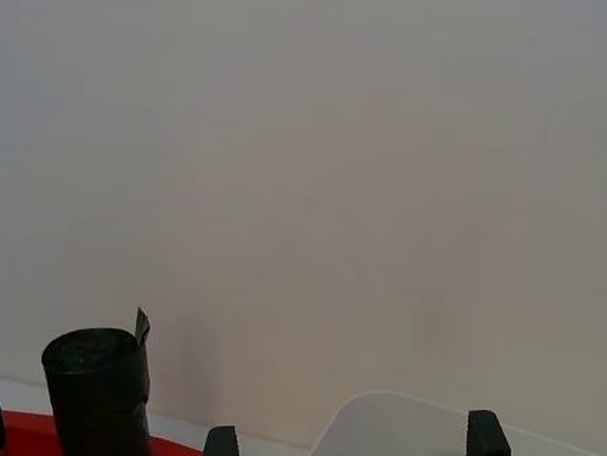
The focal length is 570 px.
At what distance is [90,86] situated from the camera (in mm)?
353

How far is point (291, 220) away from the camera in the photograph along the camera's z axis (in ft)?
1.160

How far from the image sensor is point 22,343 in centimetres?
47.0

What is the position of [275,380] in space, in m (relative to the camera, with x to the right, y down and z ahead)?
(-0.020, 0.114, 0.416)

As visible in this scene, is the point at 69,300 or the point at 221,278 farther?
the point at 69,300

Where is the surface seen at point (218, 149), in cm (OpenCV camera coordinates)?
(-5.1, -4.7, 34.7)

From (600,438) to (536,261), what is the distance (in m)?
0.145

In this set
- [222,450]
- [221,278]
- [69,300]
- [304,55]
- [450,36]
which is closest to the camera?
[222,450]

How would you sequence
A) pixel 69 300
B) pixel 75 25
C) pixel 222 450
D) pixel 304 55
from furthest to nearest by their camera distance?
1. pixel 69 300
2. pixel 75 25
3. pixel 304 55
4. pixel 222 450

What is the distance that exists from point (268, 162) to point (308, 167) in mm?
25

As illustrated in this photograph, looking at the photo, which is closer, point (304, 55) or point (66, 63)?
point (304, 55)

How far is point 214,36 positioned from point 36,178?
168 mm

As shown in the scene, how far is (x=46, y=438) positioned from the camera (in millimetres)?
362

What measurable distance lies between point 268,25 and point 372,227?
5.01 inches

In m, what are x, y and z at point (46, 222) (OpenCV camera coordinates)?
(-0.180, -0.003, 0.408)

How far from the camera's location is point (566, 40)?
26.5cm

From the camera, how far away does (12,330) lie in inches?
18.37

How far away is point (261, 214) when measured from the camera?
0.358m

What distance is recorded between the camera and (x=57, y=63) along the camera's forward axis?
1.157 ft

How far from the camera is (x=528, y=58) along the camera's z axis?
0.895 ft

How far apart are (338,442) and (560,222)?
0.175 metres

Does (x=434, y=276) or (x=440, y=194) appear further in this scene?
(x=434, y=276)

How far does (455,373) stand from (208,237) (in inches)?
7.43
